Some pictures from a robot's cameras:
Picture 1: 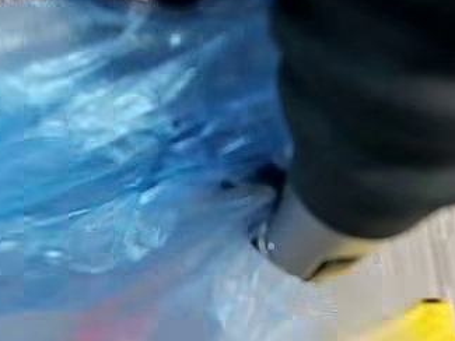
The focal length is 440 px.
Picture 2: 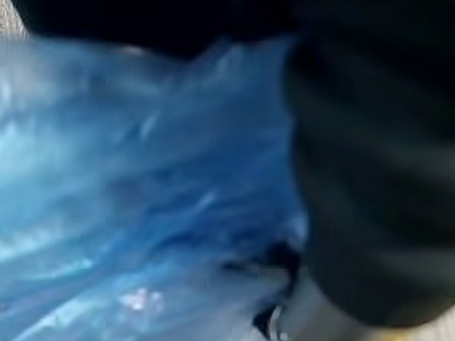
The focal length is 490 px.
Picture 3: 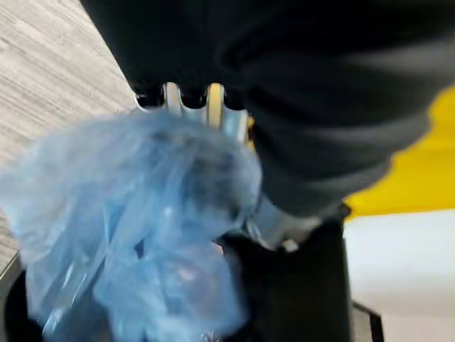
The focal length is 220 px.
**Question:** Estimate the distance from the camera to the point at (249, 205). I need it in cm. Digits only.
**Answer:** 13.6

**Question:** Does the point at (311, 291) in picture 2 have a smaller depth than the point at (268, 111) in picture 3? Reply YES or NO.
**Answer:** NO

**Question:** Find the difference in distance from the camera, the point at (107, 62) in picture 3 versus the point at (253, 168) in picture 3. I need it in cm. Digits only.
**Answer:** 47.0

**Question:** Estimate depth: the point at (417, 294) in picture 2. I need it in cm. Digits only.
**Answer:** 8.7

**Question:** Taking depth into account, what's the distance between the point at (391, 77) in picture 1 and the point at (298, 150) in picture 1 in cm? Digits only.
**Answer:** 2.7

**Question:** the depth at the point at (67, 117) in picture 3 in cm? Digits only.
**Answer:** 50.2

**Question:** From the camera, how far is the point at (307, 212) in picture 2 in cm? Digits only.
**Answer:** 9.4

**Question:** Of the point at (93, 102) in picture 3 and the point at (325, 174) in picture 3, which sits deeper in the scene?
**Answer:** point at (93, 102) in picture 3

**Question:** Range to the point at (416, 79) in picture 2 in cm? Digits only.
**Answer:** 6.8

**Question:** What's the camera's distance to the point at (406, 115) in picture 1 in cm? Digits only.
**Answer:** 6.3

